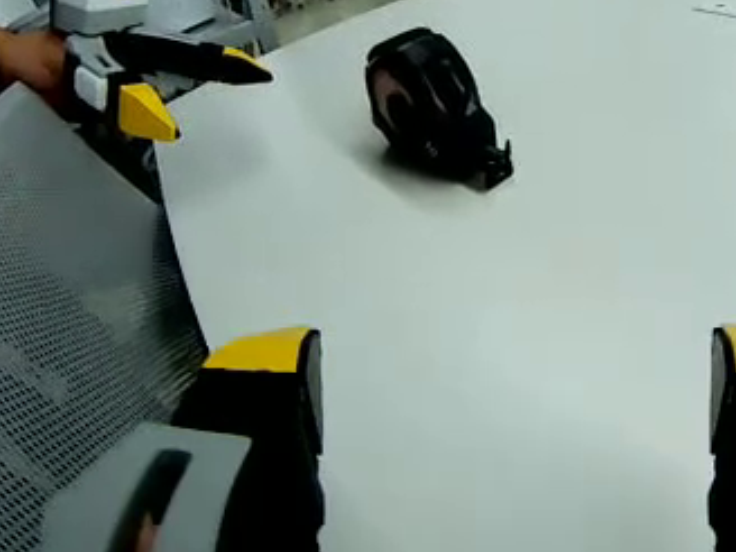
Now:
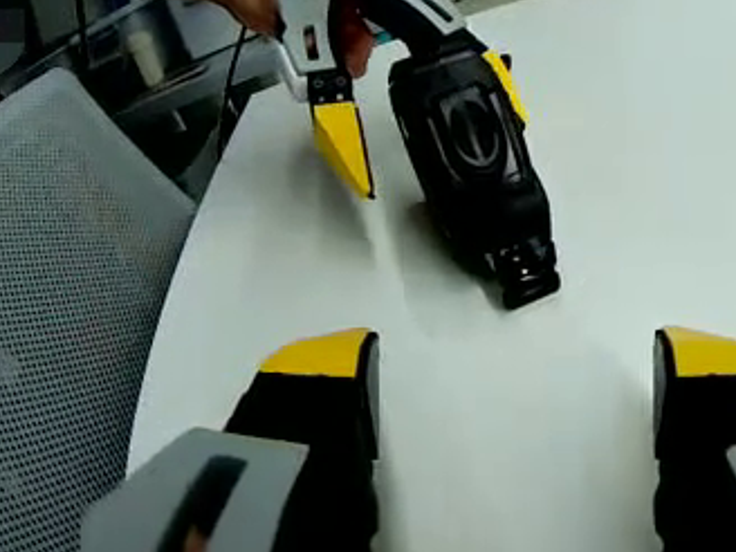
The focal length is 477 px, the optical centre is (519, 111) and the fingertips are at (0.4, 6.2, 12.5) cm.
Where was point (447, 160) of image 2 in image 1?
[438, 102]
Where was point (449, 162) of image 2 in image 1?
[439, 104]
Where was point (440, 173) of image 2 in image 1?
[427, 114]
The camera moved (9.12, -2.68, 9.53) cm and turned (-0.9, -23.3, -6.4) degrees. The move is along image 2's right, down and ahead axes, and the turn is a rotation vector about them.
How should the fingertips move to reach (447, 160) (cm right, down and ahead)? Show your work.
In image 1: (438, 102)
Lens distortion: small
Corrected for the turn = (438, 102) rotated by (0.9, 23.3, 6.4) degrees = (637, 96)
Disparity in x = 637 - 447 = 190 px
Pixels from centre = 637 - 519 = 118 px
Depth = (focal length * move right - pixels from centre * move ahead) / disparity = (477 * 9.12 - 118 * 9.53) / 190 = (4350.24 - 1124.54) / 190 = 3225.7 / 190 = 17.0 cm
Right of the camera = (x - centre x) * depth / focal length = (447 - 519) * 17.0 / 477 = -2.6 cm
Down from the camera = (y - centre y) * depth / focal length = (160 - 111) * 17.0 / 477 = 1.7 cm
From the fingertips = (right, down, depth) - fingertips = (-2.6, 1.7, 17.0) - (0.4, 6.2, 12.5) = (-3.0, -4.5, 4.5) cm
Between the fingers? no
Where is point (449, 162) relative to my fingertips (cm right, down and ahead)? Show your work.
In image 1: (439, 104)
Lens distortion: small
Corrected for the turn = (439, 104) rotated by (0.9, 23.3, 6.4) degrees = (637, 98)
Disparity in x = 637 - 449 = 188 px
Pixels from centre = 637 - 519 = 118 px
Depth = (focal length * move right - pixels from centre * move ahead) / disparity = (477 * 9.12 - 118 * 9.53) / 188 = (4350.24 - 1124.54) / 188 = 3225.7 / 188 = 17.2 cm
Right of the camera = (x - centre x) * depth / focal length = (449 - 519) * 17.2 / 477 = -2.5 cm
Down from the camera = (y - centre y) * depth / focal length = (162 - 111) * 17.2 / 477 = 1.8 cm
From the fingertips = (right, down, depth) - fingertips = (-2.5, 1.8, 17.2) - (0.4, 6.2, 12.5) = (-2.9, -4.4, 4.7) cm
Between the fingers? no
